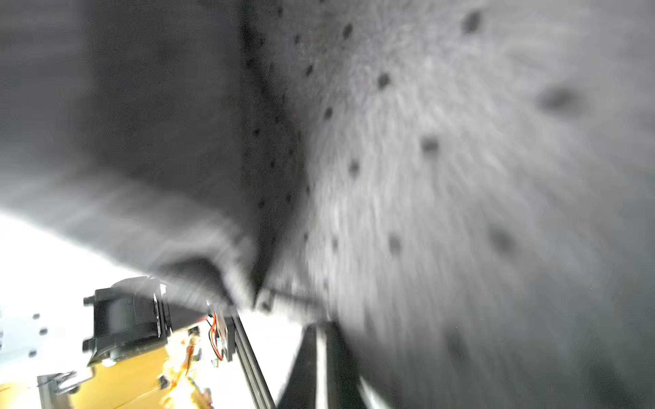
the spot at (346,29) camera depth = 6.5 centimetres
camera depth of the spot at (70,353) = 24.2 centimetres
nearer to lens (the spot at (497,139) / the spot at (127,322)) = the spot at (497,139)
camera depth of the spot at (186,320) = 33.2 centimetres
